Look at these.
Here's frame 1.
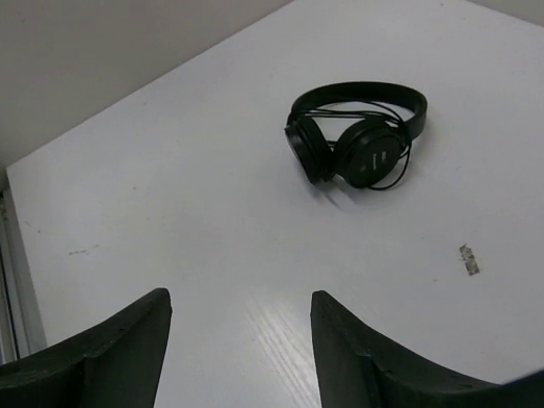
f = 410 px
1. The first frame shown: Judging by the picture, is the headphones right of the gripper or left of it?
Right.
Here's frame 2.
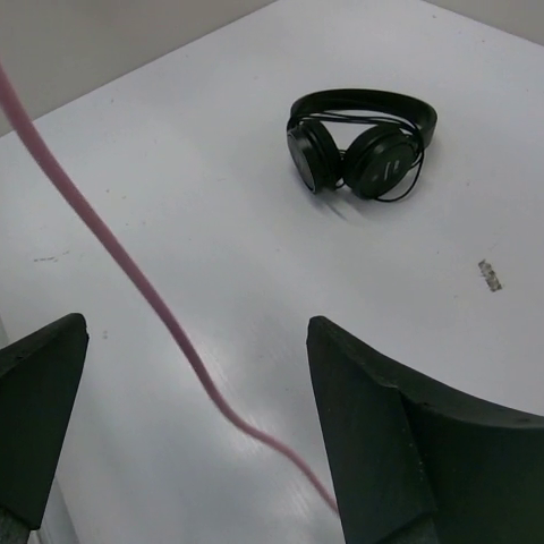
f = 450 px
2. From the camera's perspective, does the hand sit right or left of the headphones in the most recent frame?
Left.
